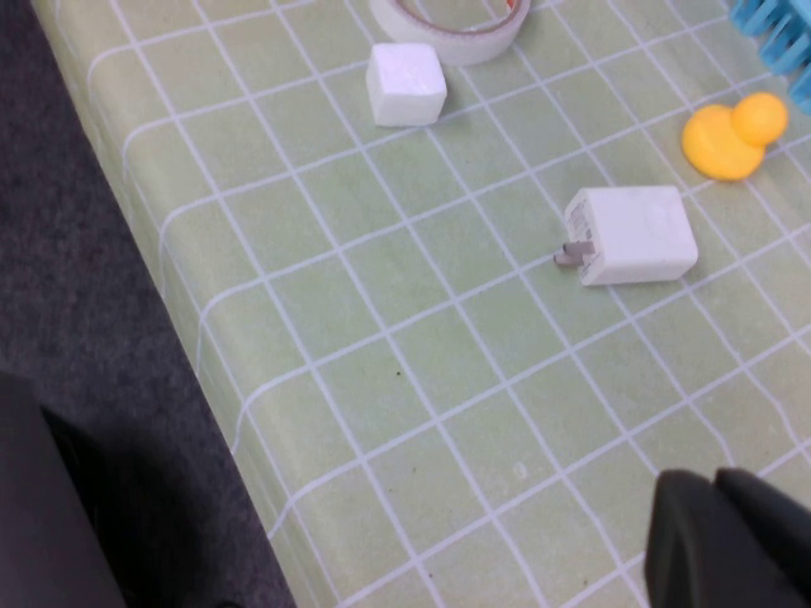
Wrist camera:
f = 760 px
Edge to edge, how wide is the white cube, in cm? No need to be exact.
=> approximately 4 cm
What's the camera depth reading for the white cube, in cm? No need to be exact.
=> approximately 38 cm
